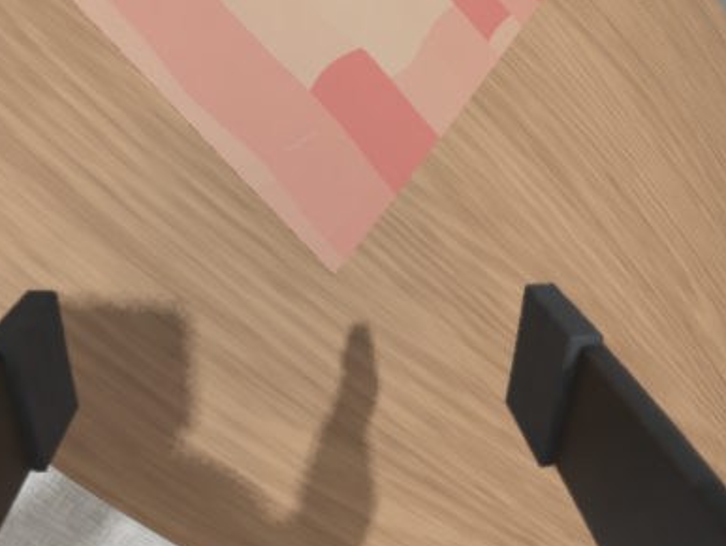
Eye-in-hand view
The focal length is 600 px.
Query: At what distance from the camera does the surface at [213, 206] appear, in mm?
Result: 174 millimeters.
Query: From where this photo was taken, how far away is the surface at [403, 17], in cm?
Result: 23.2 centimeters.
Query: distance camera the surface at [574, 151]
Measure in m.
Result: 0.279 meters.
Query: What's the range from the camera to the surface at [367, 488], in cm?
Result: 18.6 centimeters.
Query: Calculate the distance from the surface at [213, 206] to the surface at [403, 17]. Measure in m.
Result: 0.121 meters.
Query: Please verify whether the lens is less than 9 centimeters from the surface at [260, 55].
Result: No.
